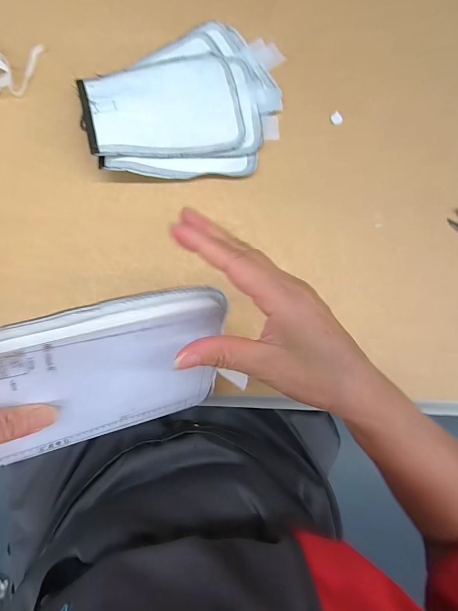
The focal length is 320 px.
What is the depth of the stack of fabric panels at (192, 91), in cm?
38.6
